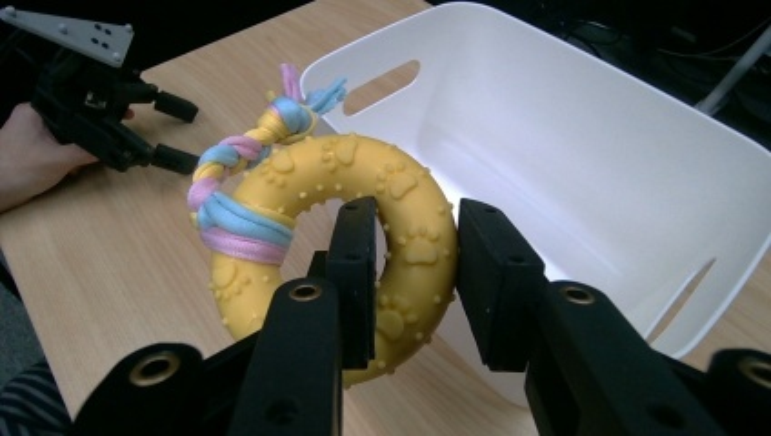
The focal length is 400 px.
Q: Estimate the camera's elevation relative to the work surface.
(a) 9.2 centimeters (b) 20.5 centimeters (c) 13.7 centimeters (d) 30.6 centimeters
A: d
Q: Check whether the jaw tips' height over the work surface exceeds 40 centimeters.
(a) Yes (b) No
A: b
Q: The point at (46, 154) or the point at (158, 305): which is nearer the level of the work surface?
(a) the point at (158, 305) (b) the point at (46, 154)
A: a
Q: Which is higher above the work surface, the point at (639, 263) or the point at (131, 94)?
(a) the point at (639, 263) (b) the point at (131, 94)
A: b
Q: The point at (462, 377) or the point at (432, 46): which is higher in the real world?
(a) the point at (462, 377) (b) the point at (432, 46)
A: b
